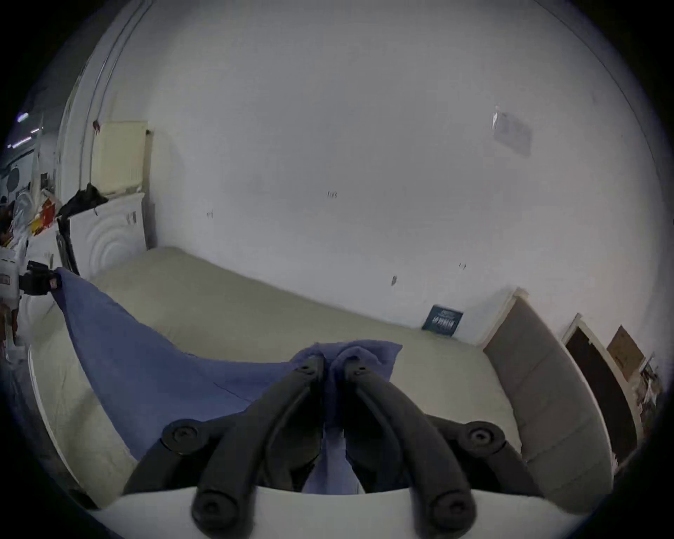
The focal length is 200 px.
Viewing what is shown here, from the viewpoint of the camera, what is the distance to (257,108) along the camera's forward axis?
2.112ft

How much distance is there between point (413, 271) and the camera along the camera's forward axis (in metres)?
0.803

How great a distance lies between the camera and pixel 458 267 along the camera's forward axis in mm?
754

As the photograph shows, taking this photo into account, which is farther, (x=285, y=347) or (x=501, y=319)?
(x=501, y=319)

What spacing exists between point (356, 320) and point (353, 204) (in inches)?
19.23

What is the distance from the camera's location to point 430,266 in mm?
780

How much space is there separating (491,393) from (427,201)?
78.2 centimetres

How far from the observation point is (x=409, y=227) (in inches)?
29.09

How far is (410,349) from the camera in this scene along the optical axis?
0.727m

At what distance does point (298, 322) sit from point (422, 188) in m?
0.704

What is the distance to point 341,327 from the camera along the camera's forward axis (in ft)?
2.572

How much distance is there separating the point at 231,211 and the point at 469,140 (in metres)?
1.091

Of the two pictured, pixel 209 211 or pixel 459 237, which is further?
pixel 209 211

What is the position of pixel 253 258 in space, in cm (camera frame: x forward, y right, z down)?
(93.3, -41.5, -5.7)

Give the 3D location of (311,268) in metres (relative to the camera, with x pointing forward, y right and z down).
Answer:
(0.889, -0.113, -0.005)

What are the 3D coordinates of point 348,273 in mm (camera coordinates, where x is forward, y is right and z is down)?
(865, 51, 15)

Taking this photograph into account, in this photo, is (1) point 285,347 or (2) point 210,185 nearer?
(1) point 285,347

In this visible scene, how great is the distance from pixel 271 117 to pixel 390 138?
504 mm

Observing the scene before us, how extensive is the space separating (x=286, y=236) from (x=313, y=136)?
439 mm

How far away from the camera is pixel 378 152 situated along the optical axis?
65.1cm

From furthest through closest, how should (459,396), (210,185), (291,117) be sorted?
(210,185) → (291,117) → (459,396)

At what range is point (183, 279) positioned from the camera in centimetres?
78.3

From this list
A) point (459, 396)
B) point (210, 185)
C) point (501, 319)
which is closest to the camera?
point (459, 396)
